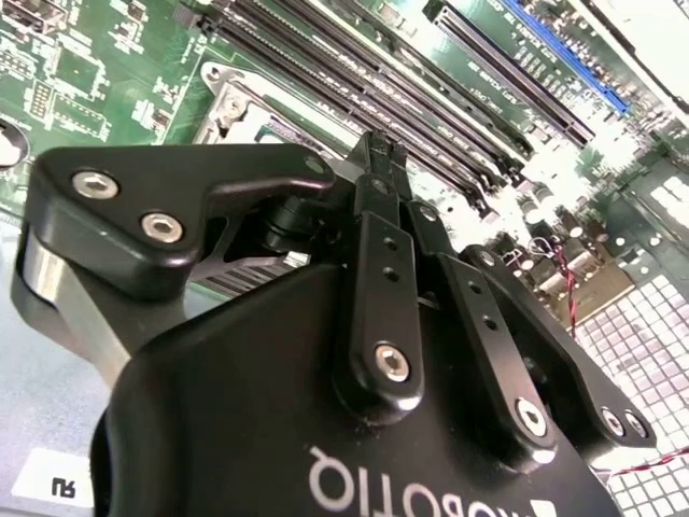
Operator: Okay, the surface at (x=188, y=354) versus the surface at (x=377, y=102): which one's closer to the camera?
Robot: the surface at (x=188, y=354)
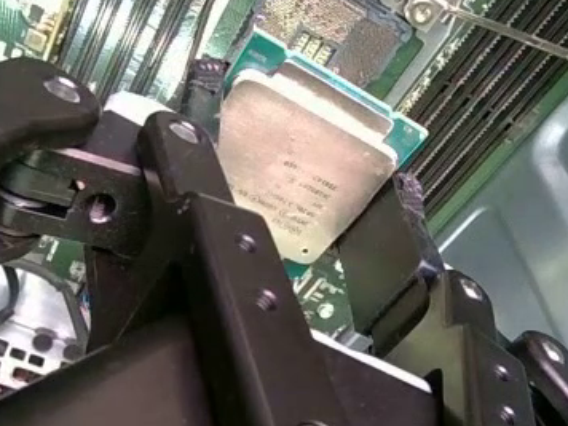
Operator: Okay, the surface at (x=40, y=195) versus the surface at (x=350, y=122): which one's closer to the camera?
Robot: the surface at (x=40, y=195)
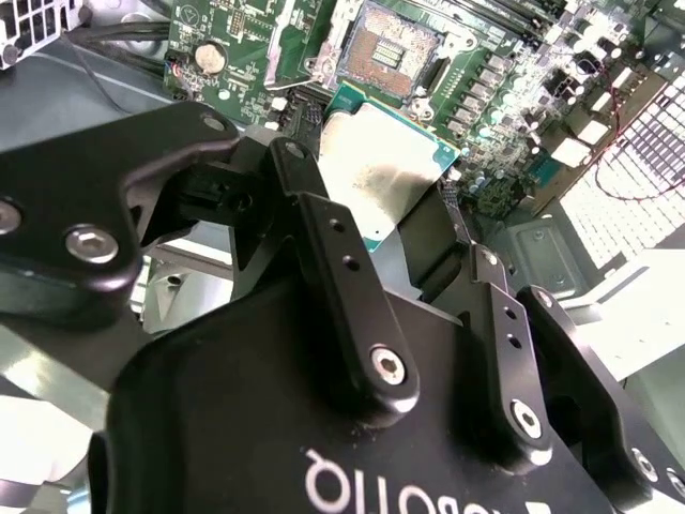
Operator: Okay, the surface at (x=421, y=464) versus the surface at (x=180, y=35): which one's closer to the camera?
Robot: the surface at (x=421, y=464)
